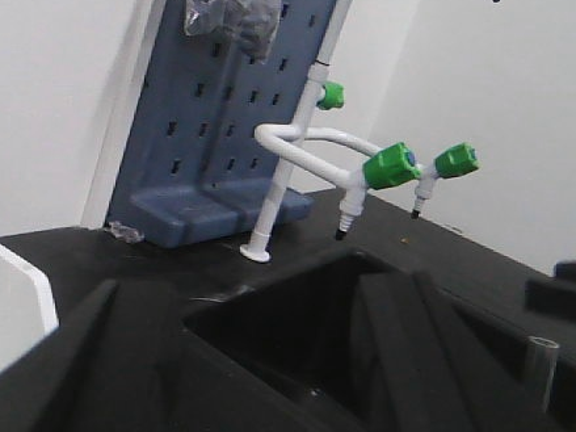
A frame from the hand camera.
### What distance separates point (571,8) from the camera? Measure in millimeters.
approximately 1271 millimeters

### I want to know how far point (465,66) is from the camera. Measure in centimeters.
approximately 138.6 centimeters

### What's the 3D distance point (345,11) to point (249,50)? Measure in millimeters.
approximately 131 millimeters

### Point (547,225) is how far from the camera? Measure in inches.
approximately 53.5 inches

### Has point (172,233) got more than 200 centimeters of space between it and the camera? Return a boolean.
false

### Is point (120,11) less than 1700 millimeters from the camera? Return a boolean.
true

